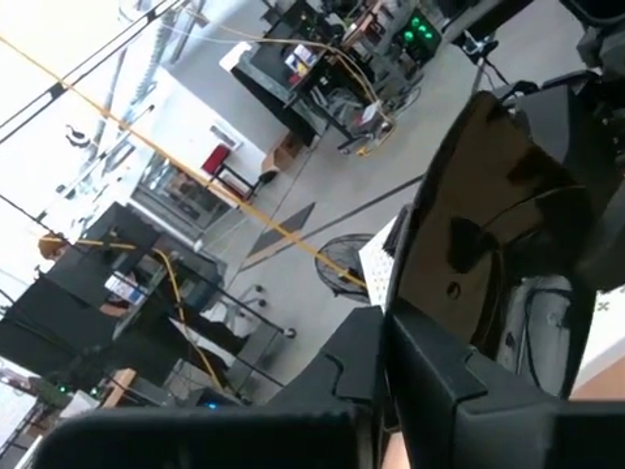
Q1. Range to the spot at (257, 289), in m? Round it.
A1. 4.33

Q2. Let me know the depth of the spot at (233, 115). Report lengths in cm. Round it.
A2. 523

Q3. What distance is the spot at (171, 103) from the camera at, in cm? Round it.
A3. 509

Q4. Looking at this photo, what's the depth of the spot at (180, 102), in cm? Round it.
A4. 510

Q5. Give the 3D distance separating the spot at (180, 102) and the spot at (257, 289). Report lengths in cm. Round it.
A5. 247

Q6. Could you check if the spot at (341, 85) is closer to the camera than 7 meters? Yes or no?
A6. yes

